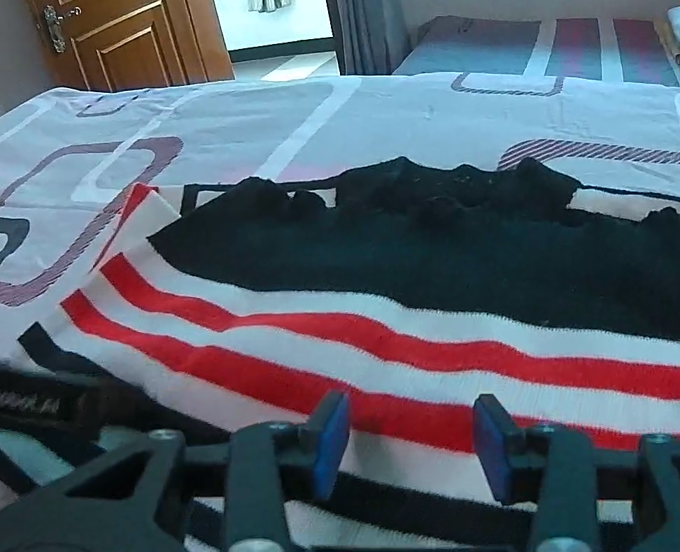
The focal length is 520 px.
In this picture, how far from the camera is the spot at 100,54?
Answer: about 70.7 inches
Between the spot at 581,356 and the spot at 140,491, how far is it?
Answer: about 6.8 inches
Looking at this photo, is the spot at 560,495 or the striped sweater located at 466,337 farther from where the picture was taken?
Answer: the striped sweater located at 466,337
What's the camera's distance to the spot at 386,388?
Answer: about 7.5 inches
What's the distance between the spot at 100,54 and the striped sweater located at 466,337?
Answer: about 82.6 inches
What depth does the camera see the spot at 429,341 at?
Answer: about 8.2 inches
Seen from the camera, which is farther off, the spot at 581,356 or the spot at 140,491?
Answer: the spot at 581,356
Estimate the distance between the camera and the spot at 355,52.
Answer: about 72.6 inches
